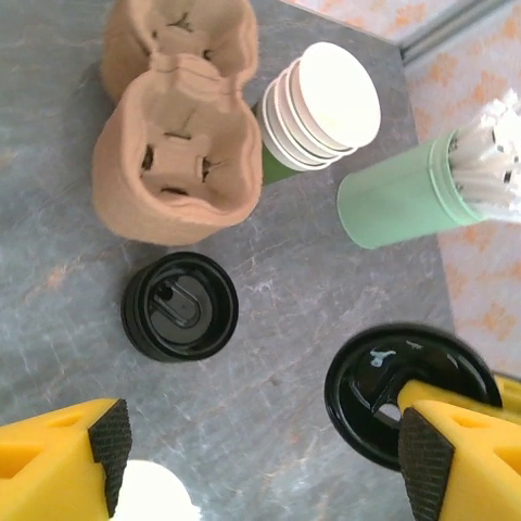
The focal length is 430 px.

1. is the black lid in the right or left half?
left
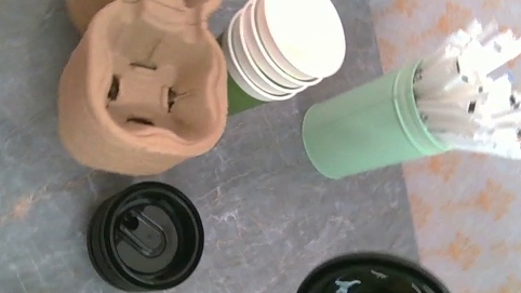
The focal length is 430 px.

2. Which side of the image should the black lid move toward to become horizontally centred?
right
